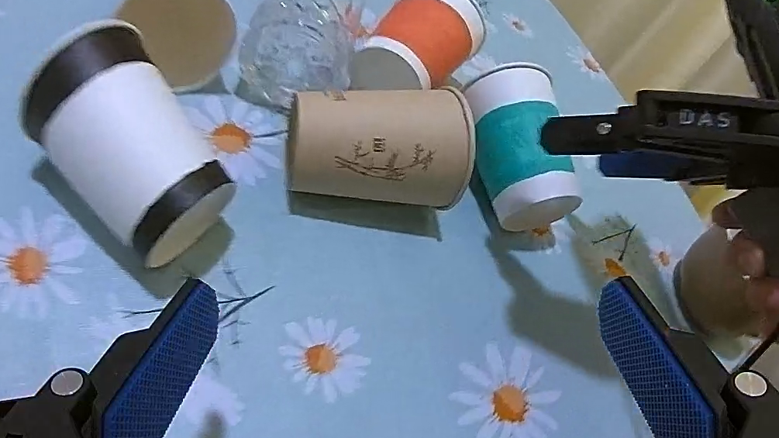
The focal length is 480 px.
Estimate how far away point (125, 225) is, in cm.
16.3
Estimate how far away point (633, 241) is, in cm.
36.3
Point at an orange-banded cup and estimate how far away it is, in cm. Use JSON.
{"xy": [429, 39], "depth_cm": 30.5}
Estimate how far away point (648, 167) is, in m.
0.200
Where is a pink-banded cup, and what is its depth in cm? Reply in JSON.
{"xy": [177, 5], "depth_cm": 22.0}
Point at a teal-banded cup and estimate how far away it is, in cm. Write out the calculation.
Position in the image: (522, 148)
Edge pixels: (497, 68), (541, 229)
Span in the image = sqrt((541 - 497)**2 + (229 - 68)**2) = 167 px
True span ~ 10.7 cm
Depth = focal length * true span / span in the image = 480 * 10.7 / 167 = 30.8 cm
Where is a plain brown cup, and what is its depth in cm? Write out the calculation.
Position in the image: (383, 148)
Edge pixels: (287, 148), (476, 148)
Span in the image = 476 - 287 = 189 px
True span ~ 9.5 cm
Depth = focal length * true span / span in the image = 480 * 9.5 / 189 = 24.1 cm
